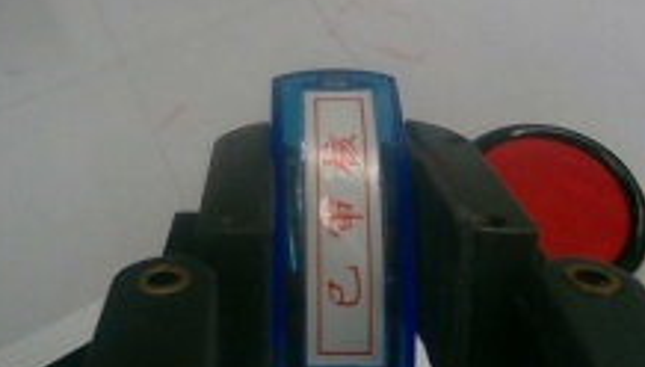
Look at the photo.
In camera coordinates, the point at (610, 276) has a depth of 2.9 inches.
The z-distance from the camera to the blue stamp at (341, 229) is 3.4 inches.
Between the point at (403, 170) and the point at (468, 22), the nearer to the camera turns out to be the point at (403, 170).
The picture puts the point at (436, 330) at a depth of 3.3 inches.
